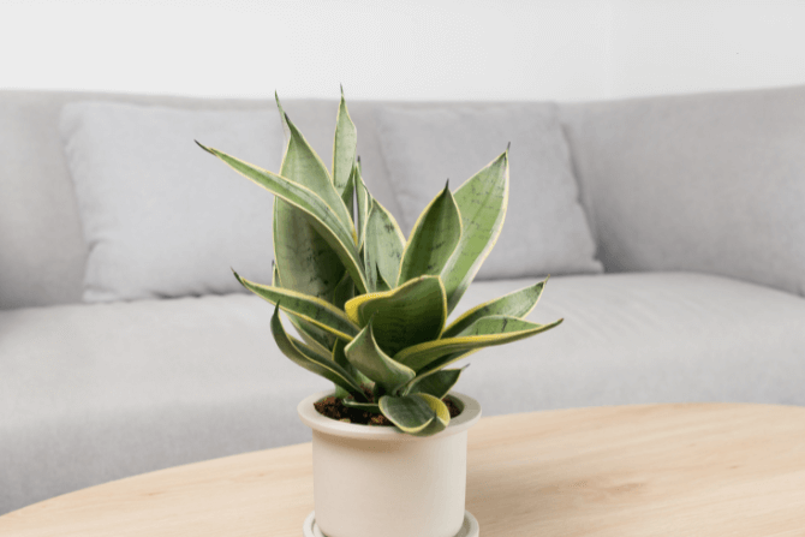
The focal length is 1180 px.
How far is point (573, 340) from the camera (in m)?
1.943
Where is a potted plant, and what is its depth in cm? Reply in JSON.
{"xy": [385, 338], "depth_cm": 90.5}
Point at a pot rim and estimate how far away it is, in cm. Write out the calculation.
Pixel: (383, 431)
Endpoints: (302, 419), (479, 417)
Size in the image = sqrt((479 - 302)^2 + (419 - 417)^2) = 177 px
Real size: about 14.1 cm
Distance = focal length * real size / size in the image = 1180 * 14.1 / 177 = 94.0 cm
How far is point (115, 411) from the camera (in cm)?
159.2
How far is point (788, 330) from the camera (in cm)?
208.2
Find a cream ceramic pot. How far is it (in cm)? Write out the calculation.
Pixel: (387, 482)
Endpoints: (312, 475), (464, 487)
Size in the image = sqrt((464 - 312)^2 + (487 - 475)^2) = 152 px
Real size: about 12.1 cm
Distance = focal length * real size / size in the image = 1180 * 12.1 / 152 = 93.9 cm
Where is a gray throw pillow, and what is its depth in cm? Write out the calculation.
Pixel: (531, 178)
Endpoints: (382, 108), (601, 267)
Size in the image = sqrt((601 - 382)^2 + (267 - 108)^2) = 271 px
Real size: about 60.7 cm
Distance = focal length * real size / size in the image = 1180 * 60.7 / 271 = 264.3 cm
